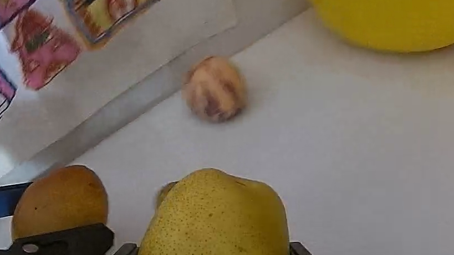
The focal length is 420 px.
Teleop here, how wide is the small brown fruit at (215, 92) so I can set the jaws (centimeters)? 4.5
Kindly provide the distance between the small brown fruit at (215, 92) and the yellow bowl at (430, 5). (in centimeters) 16.8
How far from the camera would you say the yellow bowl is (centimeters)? 24.3
